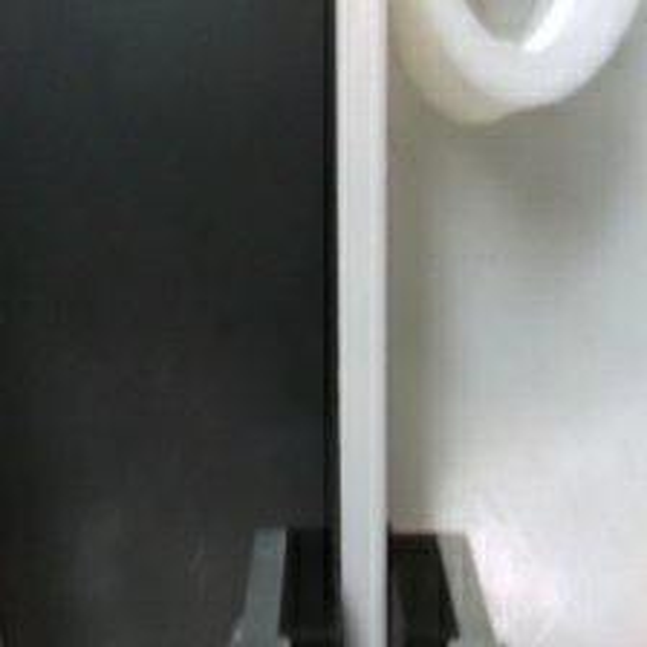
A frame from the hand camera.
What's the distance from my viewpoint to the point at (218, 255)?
10.4 centimeters.
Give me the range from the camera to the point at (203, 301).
10.5 centimeters.
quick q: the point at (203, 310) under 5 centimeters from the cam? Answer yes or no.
No.
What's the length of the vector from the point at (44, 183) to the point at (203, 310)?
4.0 centimeters.
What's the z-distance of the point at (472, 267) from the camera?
10.9 centimeters.
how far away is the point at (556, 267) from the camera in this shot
10.8 centimeters.
